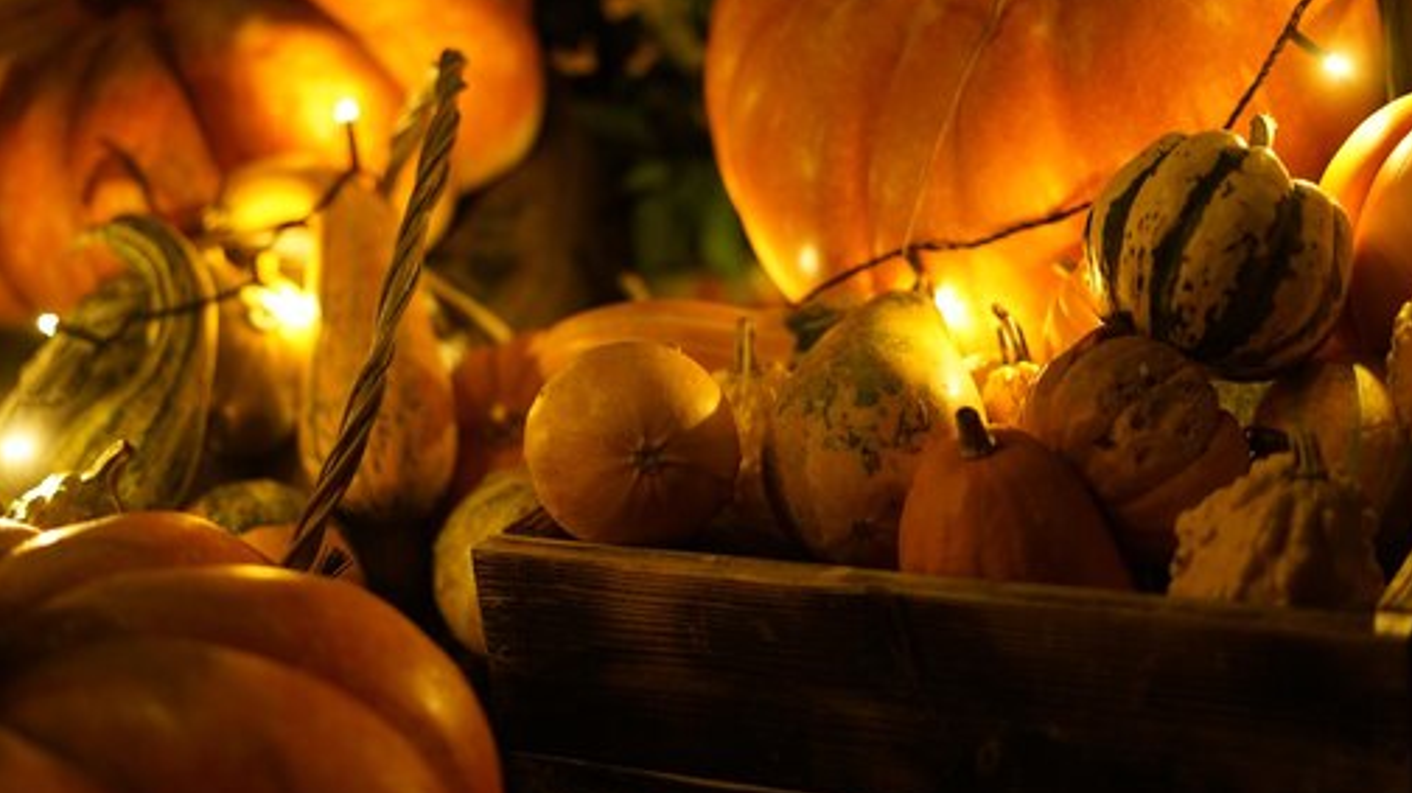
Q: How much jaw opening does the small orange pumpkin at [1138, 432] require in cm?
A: Probably around 7.0 centimetres.
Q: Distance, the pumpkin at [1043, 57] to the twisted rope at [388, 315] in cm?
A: Roughly 36.0 centimetres.
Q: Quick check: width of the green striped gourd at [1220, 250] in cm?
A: I'd put it at 9.8 centimetres.
